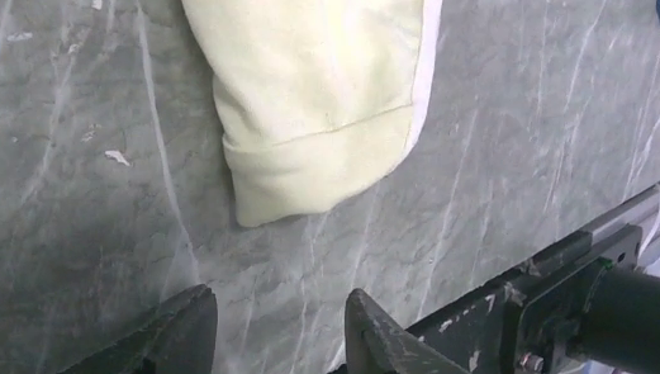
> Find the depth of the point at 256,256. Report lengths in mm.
161 mm
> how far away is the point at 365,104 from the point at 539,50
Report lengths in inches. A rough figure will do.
6 in
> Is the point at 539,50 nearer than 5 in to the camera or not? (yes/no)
no
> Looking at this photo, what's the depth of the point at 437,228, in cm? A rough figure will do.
23 cm
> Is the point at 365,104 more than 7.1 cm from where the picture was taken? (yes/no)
yes
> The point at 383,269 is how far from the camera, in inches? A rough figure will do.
8 in
